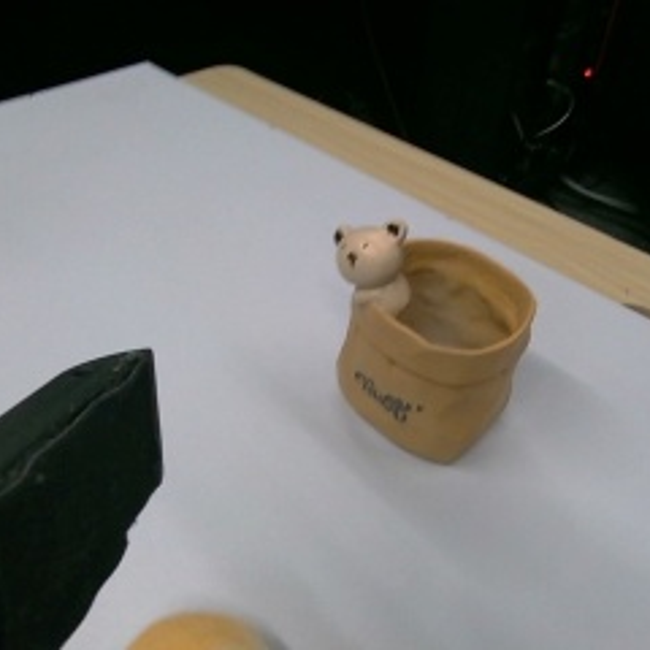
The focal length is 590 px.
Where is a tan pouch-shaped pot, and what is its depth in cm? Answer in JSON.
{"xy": [434, 350], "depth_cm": 22.9}
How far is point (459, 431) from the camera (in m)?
0.26
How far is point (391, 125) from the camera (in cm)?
154.9
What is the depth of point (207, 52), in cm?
126.2
